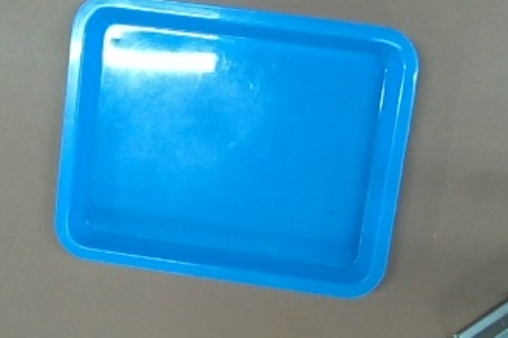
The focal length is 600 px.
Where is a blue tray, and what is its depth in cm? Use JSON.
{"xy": [233, 142], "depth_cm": 60.8}
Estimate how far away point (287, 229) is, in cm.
61.7
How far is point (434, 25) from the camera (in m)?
0.583
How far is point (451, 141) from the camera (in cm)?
59.7
